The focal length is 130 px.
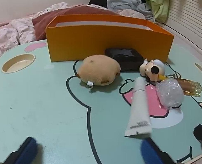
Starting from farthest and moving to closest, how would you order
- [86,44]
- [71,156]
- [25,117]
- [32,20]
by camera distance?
[32,20], [86,44], [25,117], [71,156]

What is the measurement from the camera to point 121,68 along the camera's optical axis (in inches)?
7.92

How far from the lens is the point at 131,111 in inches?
5.28

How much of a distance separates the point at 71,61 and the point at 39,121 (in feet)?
0.429

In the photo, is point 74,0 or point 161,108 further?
point 74,0

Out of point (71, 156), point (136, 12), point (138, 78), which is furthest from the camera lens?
point (136, 12)

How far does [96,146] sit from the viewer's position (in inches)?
4.18

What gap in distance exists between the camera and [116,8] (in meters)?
1.050

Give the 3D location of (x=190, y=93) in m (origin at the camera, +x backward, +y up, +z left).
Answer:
(-0.177, -0.013, -0.152)

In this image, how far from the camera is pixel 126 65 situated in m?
0.200

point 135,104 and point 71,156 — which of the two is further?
point 135,104

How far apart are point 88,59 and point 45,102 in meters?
0.080

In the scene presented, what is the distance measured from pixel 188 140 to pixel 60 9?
500 millimetres

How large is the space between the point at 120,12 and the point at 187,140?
1.110 m

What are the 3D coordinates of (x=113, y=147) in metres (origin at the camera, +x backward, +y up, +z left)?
(-0.107, -0.060, -0.013)

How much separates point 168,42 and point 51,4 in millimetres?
1267

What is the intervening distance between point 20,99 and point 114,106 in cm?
12.4

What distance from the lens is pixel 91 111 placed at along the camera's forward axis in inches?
5.47

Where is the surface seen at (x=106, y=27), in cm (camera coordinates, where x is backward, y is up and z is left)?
(-19.3, 8.9, -1.0)

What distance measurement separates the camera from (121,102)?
15.4cm

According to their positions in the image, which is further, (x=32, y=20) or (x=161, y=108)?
(x=32, y=20)

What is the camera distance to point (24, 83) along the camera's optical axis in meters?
0.172

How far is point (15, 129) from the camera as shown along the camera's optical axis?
0.110 meters
